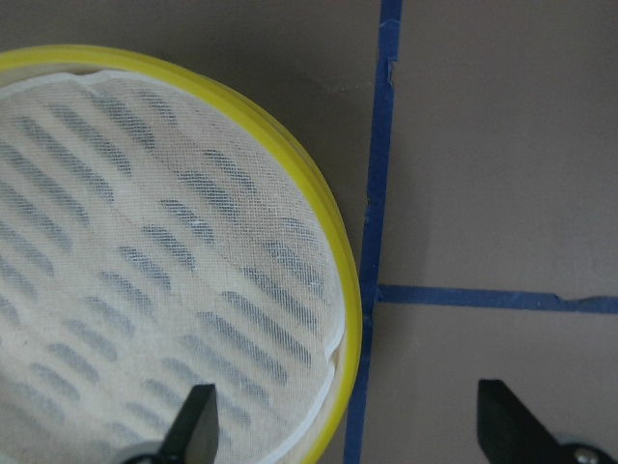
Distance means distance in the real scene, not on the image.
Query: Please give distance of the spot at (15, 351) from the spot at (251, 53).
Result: 19.0 centimetres
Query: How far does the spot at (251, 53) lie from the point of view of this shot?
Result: 21.8 centimetres
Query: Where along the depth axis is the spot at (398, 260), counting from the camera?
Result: 24.0 centimetres
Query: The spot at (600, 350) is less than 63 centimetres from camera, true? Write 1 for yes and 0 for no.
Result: 1
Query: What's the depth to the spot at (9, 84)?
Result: 18.4 centimetres
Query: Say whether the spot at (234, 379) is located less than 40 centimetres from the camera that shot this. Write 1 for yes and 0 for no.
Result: 1
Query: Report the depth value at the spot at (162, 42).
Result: 21.7 centimetres
